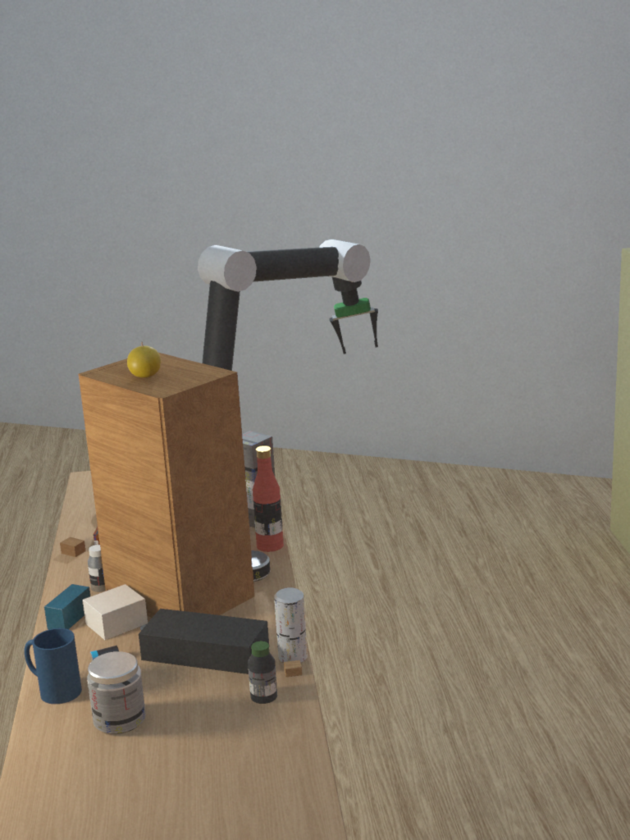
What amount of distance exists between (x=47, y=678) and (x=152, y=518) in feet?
1.167

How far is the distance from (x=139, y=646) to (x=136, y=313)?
3578mm

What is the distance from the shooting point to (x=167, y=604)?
223.8 cm

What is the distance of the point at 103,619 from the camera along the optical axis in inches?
86.83

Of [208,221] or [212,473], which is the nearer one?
[212,473]

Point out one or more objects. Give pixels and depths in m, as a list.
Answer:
- block (293, 668): 2.063 m
- bottle (96, 569): 2.386 m

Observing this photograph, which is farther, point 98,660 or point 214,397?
point 214,397

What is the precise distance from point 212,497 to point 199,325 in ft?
10.872

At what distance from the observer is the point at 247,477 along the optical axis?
103.18 inches

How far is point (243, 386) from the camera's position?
547.8 centimetres

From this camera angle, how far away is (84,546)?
2580 mm

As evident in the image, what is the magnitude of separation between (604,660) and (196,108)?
2.932m

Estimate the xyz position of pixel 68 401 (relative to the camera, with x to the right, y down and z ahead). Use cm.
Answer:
(-124.8, -9.3, 587.0)

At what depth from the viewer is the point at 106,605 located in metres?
2.232

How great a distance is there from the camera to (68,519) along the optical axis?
9.029 ft

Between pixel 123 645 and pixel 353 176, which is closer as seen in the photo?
pixel 123 645

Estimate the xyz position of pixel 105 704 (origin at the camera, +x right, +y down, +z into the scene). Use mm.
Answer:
(-345, 467, 1906)

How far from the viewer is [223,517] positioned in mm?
2240
